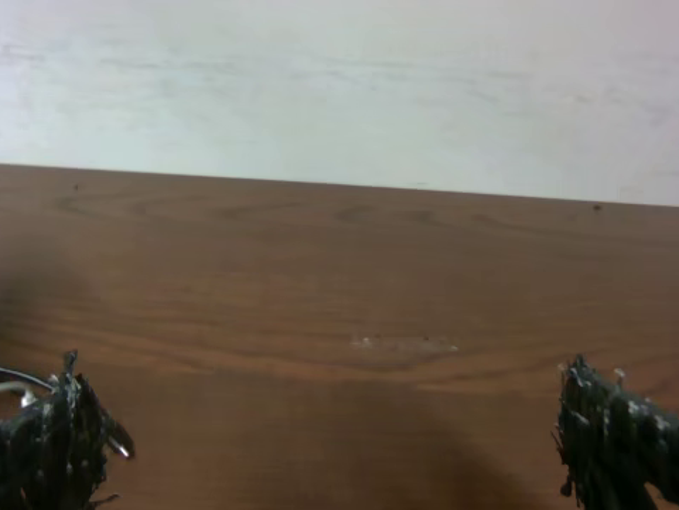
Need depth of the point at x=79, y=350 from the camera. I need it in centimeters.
33.1
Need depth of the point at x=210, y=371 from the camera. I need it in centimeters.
32.2
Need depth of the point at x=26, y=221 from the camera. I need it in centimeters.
48.5
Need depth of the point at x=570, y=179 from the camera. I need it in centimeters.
61.5
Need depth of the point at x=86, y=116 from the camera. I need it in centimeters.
56.8
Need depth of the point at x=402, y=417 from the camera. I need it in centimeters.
29.9
